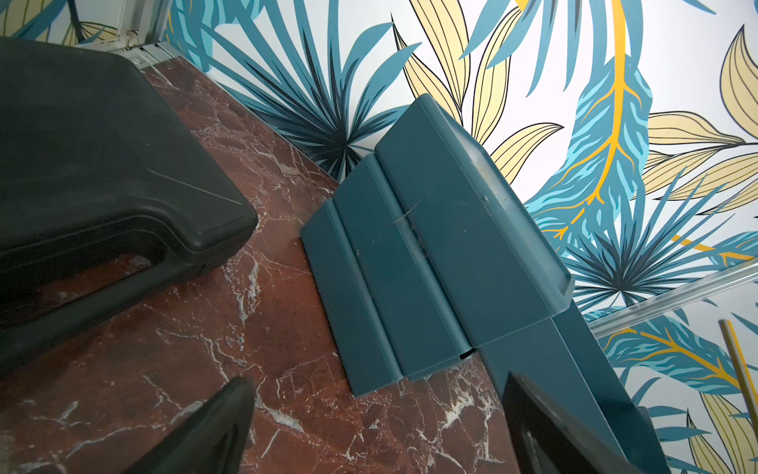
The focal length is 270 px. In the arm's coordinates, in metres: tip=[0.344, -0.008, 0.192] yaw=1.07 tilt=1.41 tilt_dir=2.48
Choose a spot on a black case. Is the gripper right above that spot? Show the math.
Black case: pixel (114, 185)
Going straight down, the gripper lands at: (193, 473)
Gap right in the image ≈ -0.133 m
Gap up in the image ≈ 0.114 m
Image right, in the arm's axes = (cos(yaw), sin(yaw)) = (cos(1.07), sin(1.07)) = (0.480, 0.877)
Image up, in the arm's axes = (-sin(yaw), cos(yaw)) = (-0.877, 0.480)
Move = gap right * image right + gap up * image up = -0.133 * (0.480, 0.877) + 0.114 * (-0.877, 0.480) = (-0.164, -0.062) m
Goal = tip + move = (0.344, -0.008) + (-0.164, -0.062) = (0.180, -0.070) m
Length of the move = sqrt((-0.164)^2 + (-0.062)^2) = 0.175 m
Lined up (within 0.02 m)? 0.175 >= 0.02, so no
